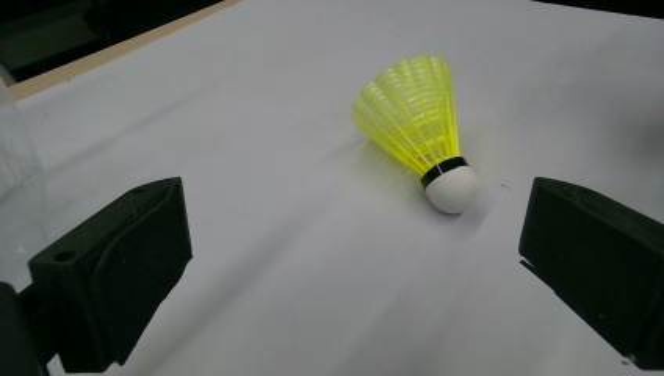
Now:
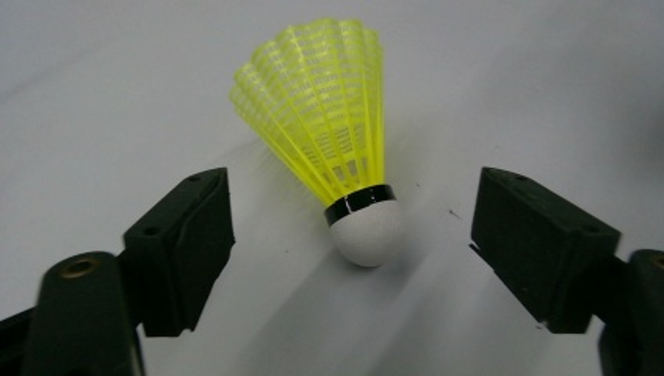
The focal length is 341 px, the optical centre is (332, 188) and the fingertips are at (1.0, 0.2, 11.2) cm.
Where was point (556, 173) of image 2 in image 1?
[574, 163]
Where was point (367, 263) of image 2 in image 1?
[452, 211]
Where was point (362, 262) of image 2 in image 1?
[449, 210]
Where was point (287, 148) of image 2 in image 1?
[396, 135]
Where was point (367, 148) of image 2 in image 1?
[449, 134]
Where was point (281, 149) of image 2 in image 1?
[391, 138]
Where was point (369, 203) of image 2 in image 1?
[454, 167]
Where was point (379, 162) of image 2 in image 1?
[457, 143]
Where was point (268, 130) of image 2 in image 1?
[383, 125]
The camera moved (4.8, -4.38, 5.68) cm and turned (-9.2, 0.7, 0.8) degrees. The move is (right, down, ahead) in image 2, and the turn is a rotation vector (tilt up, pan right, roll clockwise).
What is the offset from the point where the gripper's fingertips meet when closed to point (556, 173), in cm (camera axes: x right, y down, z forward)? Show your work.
In image 1: (574, 163)
Lens distortion: small
With the camera's turn undone = (574, 163) rotated by (9.2, -0.7, -0.8) degrees = (573, 104)
Shift in y = 104 - 173 = -69 px
Pixels from centre = 104 - 188 = -84 px
Depth = (focal length * move down - pixels from centre * move ahead) / shift = (341 * (-4.38) - (-84) * 5.68) / (-69) = (-1493.58 - (-477.12)) / (-69) = -1016.46 / (-69) = 14.7 cm
Right of the camera = (x - centre x) * depth / focal length = (556 - 332) * 14.7 / 341 = 9.7 cm
Down from the camera = (y - centre y) * depth / focal length = (173 - 188) * 14.7 / 341 = -0.6 cm
From the fingertips = (right, down, depth) - fingertips = (9.7, -0.6, 14.7) - (1.0, 0.2, 11.2) = (8.7, -0.8, 3.5) cm
Is that point where the fingertips would close? no
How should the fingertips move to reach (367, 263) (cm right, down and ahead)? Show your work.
In image 1: (452, 211)
Lens distortion: small
With the camera's turn undone = (452, 211) rotated by (9.2, -0.7, -0.8) degrees = (448, 154)
Shift in y = 154 - 263 = -109 px
Pixels from centre = 154 - 188 = -34 px
Depth = (focal length * move down - pixels from centre * move ahead) / shift = (341 * (-4.38) - (-34) * 5.68) / (-109) = (-1493.58 - (-193.12)) / (-109) = -1300.46 / (-109) = 11.9 cm
Right of the camera = (x - centre x) * depth / focal length = (367 - 332) * 11.9 / 341 = 1.2 cm
Down from the camera = (y - centre y) * depth / focal length = (263 - 188) * 11.9 / 341 = 2.6 cm
From the fingertips = (right, down, depth) - fingertips = (1.2, 2.6, 11.9) - (1.0, 0.2, 11.2) = (0.2, 2.4, 0.7) cm
Is that point where the fingertips would close? no
